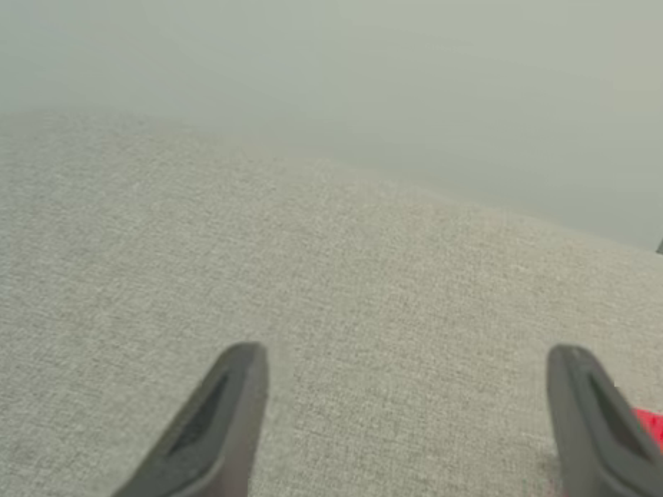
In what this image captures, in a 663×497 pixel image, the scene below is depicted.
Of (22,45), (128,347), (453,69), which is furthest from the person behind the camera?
(22,45)

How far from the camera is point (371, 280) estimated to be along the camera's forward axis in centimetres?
34.8

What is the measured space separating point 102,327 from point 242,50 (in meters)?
0.57

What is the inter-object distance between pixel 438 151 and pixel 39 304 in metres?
0.58

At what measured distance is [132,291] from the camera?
1.012 ft

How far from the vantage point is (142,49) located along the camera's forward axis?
2.683 ft

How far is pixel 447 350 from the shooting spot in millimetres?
305

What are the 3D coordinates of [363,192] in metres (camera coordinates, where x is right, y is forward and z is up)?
(0.021, 0.450, 0.035)

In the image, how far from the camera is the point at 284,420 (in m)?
0.25

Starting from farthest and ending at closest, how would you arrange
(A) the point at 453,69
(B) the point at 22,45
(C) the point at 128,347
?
1. (B) the point at 22,45
2. (A) the point at 453,69
3. (C) the point at 128,347

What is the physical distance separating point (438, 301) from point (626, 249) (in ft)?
0.64

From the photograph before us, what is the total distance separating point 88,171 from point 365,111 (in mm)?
436

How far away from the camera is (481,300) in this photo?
0.35 m

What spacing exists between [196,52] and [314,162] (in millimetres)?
379

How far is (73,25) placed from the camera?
2.692 ft

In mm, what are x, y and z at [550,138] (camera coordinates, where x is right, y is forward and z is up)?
(241, 767, 120)

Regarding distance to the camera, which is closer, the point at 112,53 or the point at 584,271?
the point at 584,271

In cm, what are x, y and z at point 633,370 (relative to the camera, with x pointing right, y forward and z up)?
(14.3, 31.5, -5.7)

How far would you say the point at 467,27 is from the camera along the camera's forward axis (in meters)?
0.74

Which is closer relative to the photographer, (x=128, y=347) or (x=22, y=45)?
(x=128, y=347)

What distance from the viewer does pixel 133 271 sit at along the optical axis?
0.32m

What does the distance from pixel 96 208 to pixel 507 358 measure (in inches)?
8.65
